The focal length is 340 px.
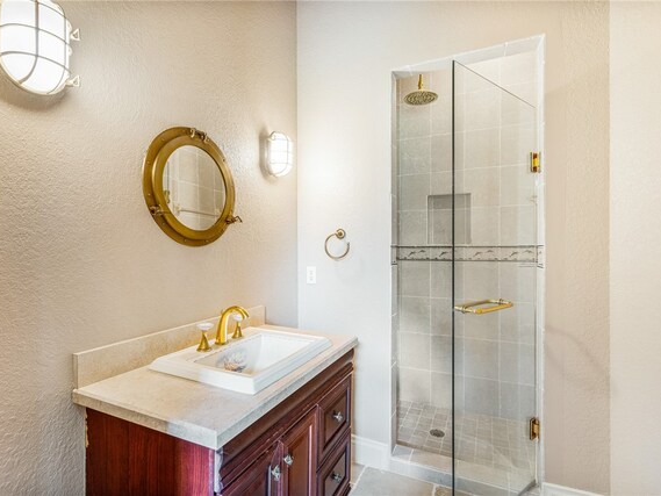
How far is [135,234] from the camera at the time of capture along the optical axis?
47.5 inches

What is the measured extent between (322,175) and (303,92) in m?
0.57

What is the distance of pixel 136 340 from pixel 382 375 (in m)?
1.33

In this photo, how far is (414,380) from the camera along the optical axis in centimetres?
264

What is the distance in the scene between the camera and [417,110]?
8.47 ft

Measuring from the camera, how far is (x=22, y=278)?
906 mm

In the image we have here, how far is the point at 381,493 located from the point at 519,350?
3.52ft

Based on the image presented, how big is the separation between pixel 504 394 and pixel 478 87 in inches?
66.6

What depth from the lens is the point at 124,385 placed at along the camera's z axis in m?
1.06

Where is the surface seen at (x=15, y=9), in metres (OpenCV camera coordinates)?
(-0.79, -0.60, 0.84)

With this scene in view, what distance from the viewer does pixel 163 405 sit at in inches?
36.4

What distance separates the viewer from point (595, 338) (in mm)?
1601

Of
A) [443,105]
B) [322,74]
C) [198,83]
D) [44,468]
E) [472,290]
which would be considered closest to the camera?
[44,468]

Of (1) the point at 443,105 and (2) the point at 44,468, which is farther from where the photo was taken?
(1) the point at 443,105

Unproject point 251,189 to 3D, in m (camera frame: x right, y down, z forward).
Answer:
(-0.43, -0.31, 1.81)

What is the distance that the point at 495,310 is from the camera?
1.73m

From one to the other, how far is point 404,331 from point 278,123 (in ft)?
5.88

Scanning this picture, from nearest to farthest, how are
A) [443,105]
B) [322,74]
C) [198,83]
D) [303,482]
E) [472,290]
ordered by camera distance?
[303,482] < [198,83] < [472,290] < [322,74] < [443,105]

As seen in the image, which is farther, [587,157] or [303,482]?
[587,157]

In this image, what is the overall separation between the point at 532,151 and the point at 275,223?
4.68 feet

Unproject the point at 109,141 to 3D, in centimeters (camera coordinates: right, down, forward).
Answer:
(-74, -36, 112)

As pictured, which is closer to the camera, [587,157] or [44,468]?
[44,468]

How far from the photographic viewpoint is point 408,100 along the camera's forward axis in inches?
98.3
